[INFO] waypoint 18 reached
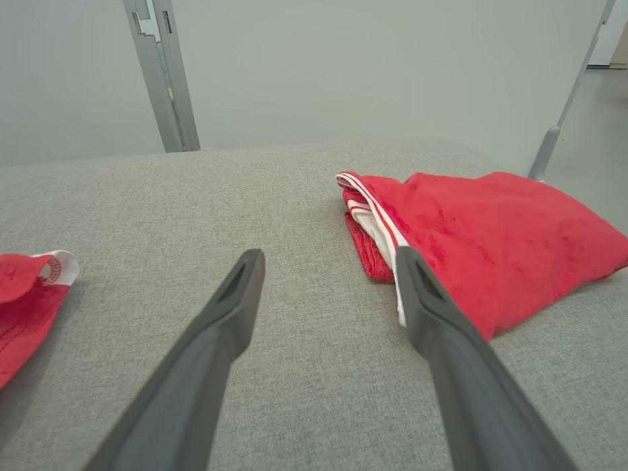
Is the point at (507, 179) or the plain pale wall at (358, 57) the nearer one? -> the point at (507, 179)
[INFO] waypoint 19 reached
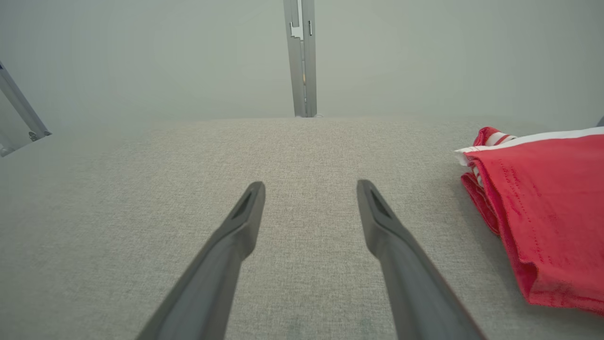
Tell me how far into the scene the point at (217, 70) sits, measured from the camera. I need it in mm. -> 680 mm
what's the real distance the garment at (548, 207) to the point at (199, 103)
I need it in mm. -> 816 mm
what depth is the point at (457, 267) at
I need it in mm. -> 178 mm
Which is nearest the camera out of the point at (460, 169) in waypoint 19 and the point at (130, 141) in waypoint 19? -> the point at (460, 169) in waypoint 19
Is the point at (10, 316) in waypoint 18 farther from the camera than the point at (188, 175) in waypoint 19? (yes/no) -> no
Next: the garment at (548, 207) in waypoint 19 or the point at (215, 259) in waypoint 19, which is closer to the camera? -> the point at (215, 259) in waypoint 19
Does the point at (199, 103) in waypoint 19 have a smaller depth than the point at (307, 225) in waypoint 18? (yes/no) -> no
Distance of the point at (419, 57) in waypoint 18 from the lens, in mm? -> 703 mm
